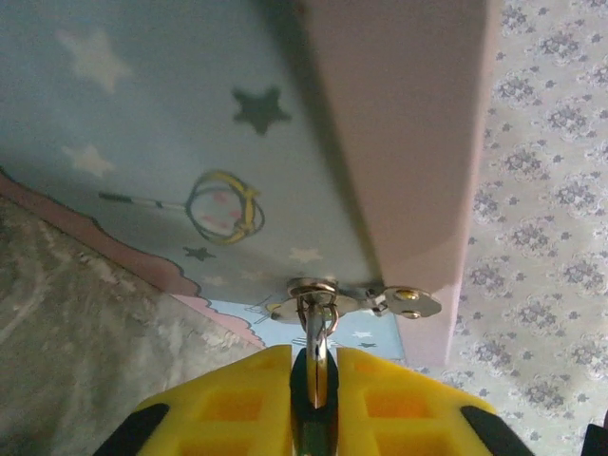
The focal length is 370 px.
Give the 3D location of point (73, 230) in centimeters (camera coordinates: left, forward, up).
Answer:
(4.6, 7.3, 0.0)

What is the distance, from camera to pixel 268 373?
7.6cm

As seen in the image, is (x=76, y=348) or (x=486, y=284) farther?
(x=486, y=284)

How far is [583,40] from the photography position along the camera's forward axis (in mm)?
557

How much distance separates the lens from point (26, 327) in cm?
6.5

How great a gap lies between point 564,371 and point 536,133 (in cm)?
35.7

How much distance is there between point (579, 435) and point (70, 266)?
68.8 centimetres

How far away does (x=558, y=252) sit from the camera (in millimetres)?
548

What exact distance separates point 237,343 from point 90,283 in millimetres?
69

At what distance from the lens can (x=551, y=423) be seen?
536 millimetres

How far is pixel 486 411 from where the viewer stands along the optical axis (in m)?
0.06

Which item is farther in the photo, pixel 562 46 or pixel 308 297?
pixel 562 46

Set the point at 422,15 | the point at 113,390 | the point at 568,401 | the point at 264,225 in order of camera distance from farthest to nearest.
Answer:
the point at 568,401, the point at 113,390, the point at 264,225, the point at 422,15

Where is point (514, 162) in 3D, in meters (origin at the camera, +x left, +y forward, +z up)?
(-0.319, 0.573, 0.102)

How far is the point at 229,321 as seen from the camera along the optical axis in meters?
0.12

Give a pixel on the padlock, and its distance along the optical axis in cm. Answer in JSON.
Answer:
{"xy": [313, 385], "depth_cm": 7.6}

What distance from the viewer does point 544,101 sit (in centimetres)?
56.7

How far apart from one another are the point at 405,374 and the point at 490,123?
611 millimetres

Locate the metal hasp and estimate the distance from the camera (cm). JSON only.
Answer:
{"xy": [313, 306], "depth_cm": 8.3}
